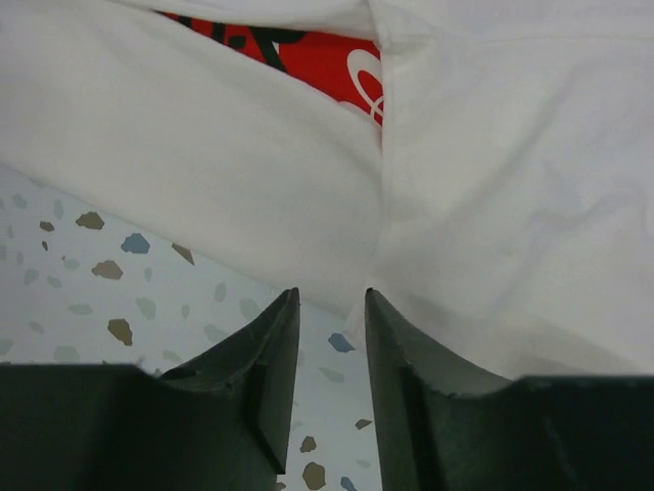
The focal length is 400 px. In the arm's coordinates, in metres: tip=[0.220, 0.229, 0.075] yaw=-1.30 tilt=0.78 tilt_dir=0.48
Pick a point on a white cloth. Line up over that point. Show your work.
White cloth: pixel (514, 183)
Going straight down, the gripper lands at: (357, 271)
Gap right in the image ≈ 0.076 m
Gap up in the image ≈ 0.046 m
Image right, in the arm's axes = (cos(yaw), sin(yaw)) = (cos(-1.30), sin(-1.30)) = (0.267, -0.964)
Image up, in the arm's axes = (-sin(yaw), cos(yaw)) = (0.964, 0.267)
Move = gap right · image right + gap up · image up = 0.076 · (0.267, -0.964) + 0.046 · (0.964, 0.267) = (0.065, -0.061) m
Goal = tip + move = (0.220, 0.229) + (0.065, -0.061) = (0.285, 0.168) m
Distance to move = √(0.065² + (-0.061)²) = 0.089 m
Lined up already (within 0.02 m)? 0.089 ≥ 0.02, so no
